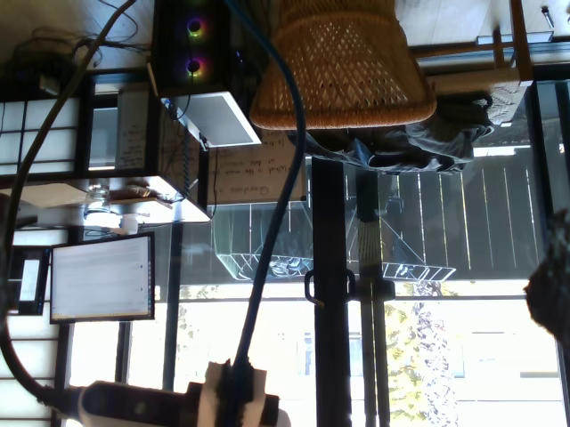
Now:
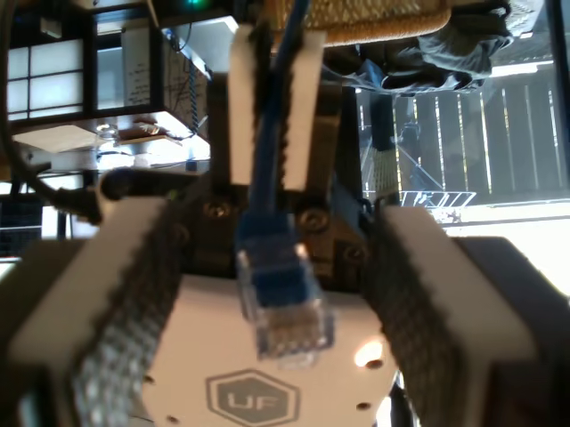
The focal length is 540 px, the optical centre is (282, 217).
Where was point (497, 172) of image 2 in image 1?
[476, 248]
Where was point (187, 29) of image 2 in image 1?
[186, 100]
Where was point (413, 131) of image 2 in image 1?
[397, 204]
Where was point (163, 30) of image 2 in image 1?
[162, 99]
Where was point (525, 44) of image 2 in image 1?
[504, 129]
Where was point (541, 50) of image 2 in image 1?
[519, 135]
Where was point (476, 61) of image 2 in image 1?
[458, 148]
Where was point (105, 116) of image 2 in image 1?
[98, 177]
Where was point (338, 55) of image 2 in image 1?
[329, 133]
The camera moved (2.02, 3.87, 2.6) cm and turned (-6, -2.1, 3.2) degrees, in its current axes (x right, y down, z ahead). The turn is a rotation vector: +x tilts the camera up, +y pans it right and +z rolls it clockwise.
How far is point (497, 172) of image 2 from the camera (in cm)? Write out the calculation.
Same point in image 1: (476, 248)
Lens distortion: small
Corrected for the turn = (476, 248) rotated by (6, 2.1, -3.2) degrees = (499, 180)
Shift in y = 180 - 172 = 8 px, too small to triangulate
Depth by eye ~ 284.9 cm
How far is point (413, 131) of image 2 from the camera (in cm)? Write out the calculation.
Same point in image 1: (397, 204)
Lens distortion: small
Corrected for the turn = (397, 204) rotated by (6, 2.1, -3.2) degrees = (416, 140)
Shift in y = 140 - 131 = 9 px, too small to triangulate
Depth by eye ~ 293.4 cm
